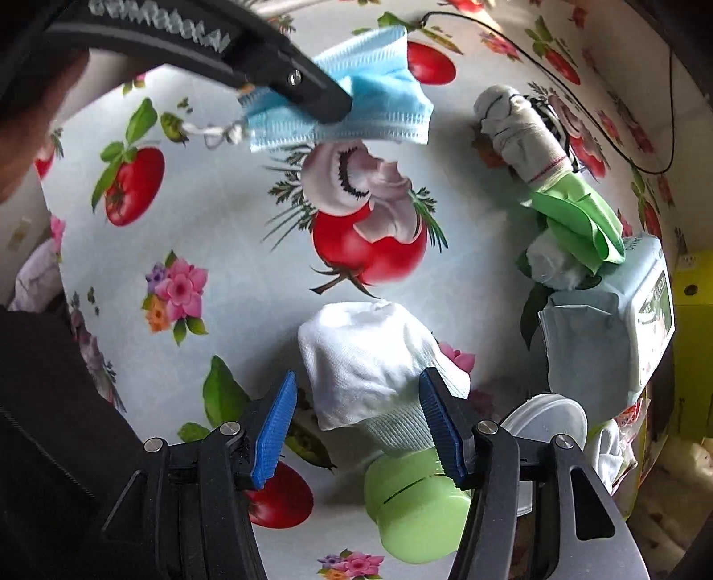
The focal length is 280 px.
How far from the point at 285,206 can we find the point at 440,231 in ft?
0.308

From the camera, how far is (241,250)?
14.9cm

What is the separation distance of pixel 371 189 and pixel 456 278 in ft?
0.240

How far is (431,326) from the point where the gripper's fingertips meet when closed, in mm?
54

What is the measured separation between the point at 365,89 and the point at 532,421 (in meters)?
0.166

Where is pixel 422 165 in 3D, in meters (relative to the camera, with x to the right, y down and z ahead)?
(0.043, -0.088, 0.157)

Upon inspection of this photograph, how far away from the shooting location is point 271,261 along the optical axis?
0.491 feet

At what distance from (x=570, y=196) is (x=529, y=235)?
48 mm

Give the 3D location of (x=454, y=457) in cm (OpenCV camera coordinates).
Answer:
(3.0, 4.6, 6.9)

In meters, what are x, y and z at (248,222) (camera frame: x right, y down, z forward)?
(-0.064, -0.048, 0.149)

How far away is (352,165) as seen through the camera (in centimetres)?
15.4

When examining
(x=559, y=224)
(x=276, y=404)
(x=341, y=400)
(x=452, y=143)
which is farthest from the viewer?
(x=452, y=143)

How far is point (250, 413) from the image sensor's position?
8.7 cm

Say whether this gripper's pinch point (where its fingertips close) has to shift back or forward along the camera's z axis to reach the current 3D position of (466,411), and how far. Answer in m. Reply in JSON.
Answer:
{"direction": "back", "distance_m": 0.044}

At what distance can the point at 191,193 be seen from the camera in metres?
0.147

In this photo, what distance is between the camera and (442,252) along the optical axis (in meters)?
0.156

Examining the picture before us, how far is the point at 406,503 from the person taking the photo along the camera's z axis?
0.096 meters

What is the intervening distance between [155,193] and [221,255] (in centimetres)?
8.0

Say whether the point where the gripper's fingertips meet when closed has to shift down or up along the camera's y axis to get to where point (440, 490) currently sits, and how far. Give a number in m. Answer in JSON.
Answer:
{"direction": "down", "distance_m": 0.046}

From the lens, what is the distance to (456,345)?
0.155 meters

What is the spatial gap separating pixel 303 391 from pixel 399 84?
0.167 m

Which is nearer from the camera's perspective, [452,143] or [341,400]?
[341,400]

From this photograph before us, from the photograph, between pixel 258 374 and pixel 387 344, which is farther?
pixel 258 374

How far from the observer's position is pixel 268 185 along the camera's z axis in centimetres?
15.1

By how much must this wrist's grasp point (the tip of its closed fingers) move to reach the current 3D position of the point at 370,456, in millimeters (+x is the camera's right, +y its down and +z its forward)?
(8, 58, 20)

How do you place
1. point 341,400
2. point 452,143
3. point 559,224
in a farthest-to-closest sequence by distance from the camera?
point 452,143, point 559,224, point 341,400

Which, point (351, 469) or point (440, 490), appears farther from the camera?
point (351, 469)
